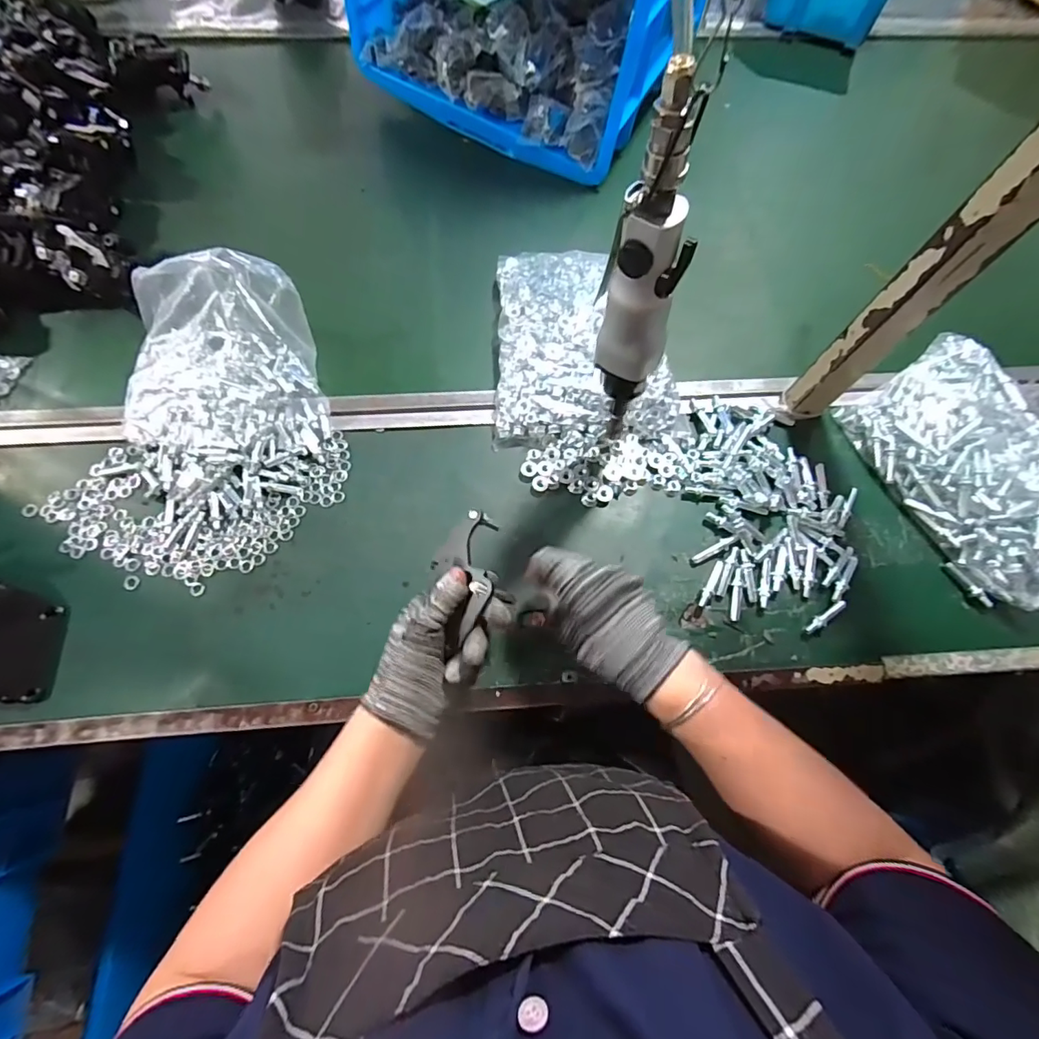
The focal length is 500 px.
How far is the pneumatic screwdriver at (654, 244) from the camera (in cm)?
33.8
